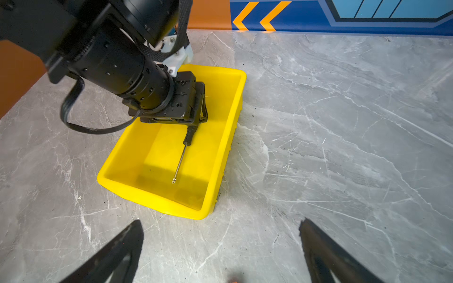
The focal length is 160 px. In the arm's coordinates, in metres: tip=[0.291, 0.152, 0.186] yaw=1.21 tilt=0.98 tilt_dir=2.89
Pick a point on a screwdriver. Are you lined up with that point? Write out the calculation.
Screwdriver: pixel (191, 132)
Spot straight below the gripper: (240, 232)
Error right in the image ≈ -0.090 m
Error up in the image ≈ 0.164 m
Image right, in the arm's axes = (cos(yaw), sin(yaw)) = (cos(1.21), sin(1.21)) = (0.353, 0.936)
Image up, in the arm's axes = (-sin(yaw), cos(yaw)) = (-0.936, 0.353)
Move = error right · image right + error up · image up = -0.090 · (0.353, 0.936) + 0.164 · (-0.936, 0.353) = (-0.185, -0.026) m
Goal = tip + move = (0.291, 0.152) + (-0.185, -0.026) = (0.106, 0.126) m
Distance to move = √((-0.185)² + (-0.026)²) = 0.187 m
Lined up (within 0.02 m)? 0.187 ≥ 0.02, so no
